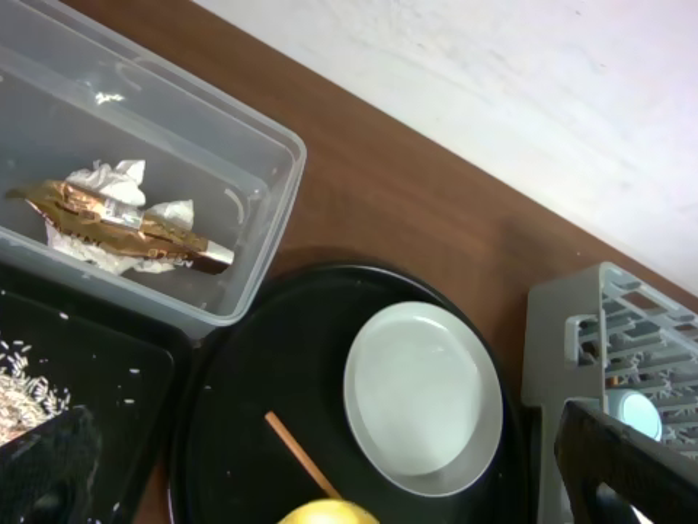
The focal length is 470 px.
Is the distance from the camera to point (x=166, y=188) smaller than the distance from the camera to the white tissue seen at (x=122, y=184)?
No.
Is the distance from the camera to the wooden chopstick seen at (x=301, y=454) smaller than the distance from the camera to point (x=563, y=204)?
Yes.
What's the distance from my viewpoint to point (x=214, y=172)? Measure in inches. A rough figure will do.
19 in.
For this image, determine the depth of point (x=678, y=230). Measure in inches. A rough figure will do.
27 in.
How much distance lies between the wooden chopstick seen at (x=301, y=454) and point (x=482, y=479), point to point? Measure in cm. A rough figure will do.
20 cm.
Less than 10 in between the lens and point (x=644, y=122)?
No.
